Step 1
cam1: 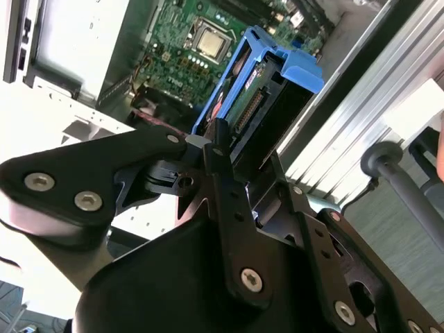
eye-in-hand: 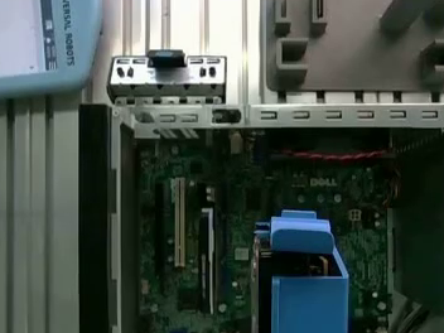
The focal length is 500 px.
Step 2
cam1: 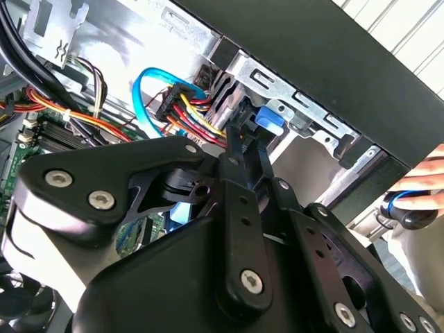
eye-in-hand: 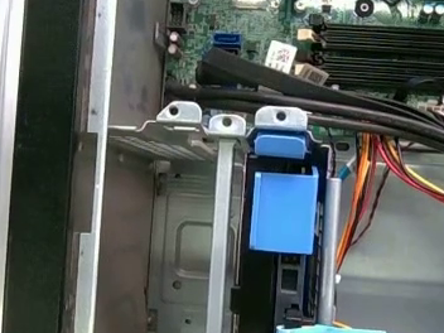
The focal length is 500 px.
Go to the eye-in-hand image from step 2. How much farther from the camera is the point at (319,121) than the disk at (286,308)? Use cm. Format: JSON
{"answer_cm": 7.3}

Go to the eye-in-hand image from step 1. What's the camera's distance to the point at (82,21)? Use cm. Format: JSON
{"answer_cm": 49.1}

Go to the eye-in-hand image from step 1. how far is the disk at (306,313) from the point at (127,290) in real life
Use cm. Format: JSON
{"answer_cm": 36.5}

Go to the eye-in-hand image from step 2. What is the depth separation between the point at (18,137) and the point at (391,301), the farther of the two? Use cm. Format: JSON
{"answer_cm": 14.7}

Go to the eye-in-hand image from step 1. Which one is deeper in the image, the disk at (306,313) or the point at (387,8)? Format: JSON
{"answer": "point at (387,8)"}

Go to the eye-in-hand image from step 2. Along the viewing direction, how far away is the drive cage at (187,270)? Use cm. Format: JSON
{"answer_cm": 31.9}

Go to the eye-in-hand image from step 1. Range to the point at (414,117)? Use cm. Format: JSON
{"answer_cm": 33.2}

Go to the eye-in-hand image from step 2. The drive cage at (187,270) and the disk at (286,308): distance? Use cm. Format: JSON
{"answer_cm": 16.6}

